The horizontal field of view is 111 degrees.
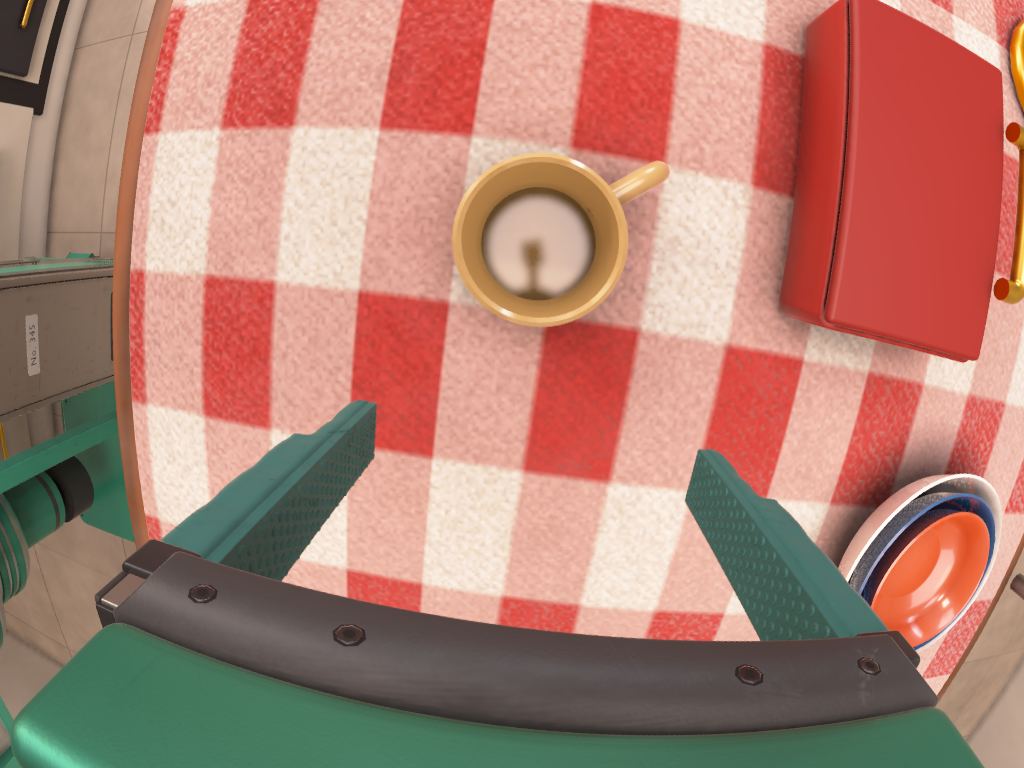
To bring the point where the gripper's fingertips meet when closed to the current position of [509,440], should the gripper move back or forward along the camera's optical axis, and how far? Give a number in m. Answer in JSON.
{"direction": "forward", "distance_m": 0.115}

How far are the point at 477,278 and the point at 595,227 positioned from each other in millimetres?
80

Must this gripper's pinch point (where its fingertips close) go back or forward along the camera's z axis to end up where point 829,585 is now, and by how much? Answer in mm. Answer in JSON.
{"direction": "back", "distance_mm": 99}

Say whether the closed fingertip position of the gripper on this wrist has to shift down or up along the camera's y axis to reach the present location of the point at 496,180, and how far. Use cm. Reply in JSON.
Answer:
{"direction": "up", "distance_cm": 11.9}

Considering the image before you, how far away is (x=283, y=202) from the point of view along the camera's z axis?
0.291 meters

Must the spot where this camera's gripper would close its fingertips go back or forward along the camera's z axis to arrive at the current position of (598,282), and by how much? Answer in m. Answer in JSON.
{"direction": "forward", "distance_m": 0.035}

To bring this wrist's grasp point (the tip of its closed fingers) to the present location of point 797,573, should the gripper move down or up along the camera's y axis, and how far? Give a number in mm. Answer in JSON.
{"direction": "down", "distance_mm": 20}

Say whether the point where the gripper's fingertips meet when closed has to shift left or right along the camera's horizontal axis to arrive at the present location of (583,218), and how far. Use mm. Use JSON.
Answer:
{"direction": "right", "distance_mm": 30}

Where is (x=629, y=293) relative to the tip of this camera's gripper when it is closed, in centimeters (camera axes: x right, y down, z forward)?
(5.9, -8.0, 9.1)

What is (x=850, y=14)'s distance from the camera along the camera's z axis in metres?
0.195

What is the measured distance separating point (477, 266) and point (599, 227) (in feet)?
0.219

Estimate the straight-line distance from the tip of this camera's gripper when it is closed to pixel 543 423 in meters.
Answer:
0.112

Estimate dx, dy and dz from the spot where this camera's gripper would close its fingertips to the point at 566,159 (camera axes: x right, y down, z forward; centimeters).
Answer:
(1.4, -12.4, 0.4)

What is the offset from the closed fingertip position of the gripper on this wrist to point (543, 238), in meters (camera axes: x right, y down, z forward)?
(0.008, -0.109, 0.080)

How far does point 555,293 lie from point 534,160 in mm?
94

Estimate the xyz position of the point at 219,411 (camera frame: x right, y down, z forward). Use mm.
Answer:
(-201, 19, 325)

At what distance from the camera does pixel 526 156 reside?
21.1 cm

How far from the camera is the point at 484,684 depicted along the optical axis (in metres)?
0.061

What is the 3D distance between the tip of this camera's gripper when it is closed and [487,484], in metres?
0.130

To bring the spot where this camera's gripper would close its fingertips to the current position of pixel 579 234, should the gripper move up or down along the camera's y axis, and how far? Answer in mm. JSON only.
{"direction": "up", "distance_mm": 111}
